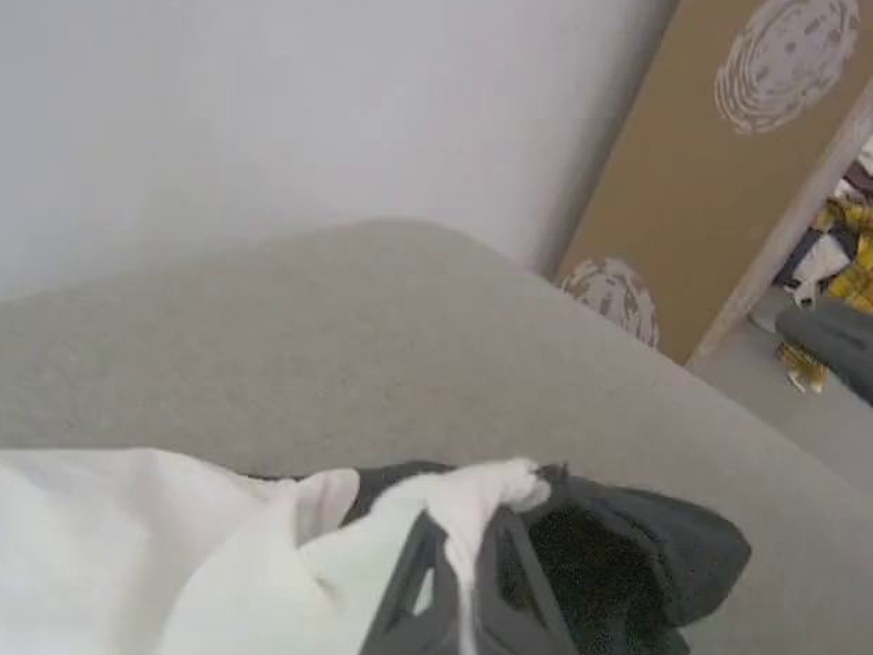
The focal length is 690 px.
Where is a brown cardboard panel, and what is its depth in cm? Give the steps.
Location: (757, 120)
Endpoints: (661, 47), (823, 153)
Size in the image = √((823 - 661)² + (153 - 47)²) = 194 px
Real size ≈ 23.6 cm
Distance from the camera = focal length · real size / size in the image = 690 · 23.6 / 194 = 83.9 cm
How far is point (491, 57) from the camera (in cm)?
68.2
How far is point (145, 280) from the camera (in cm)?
38.7
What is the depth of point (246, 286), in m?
0.412
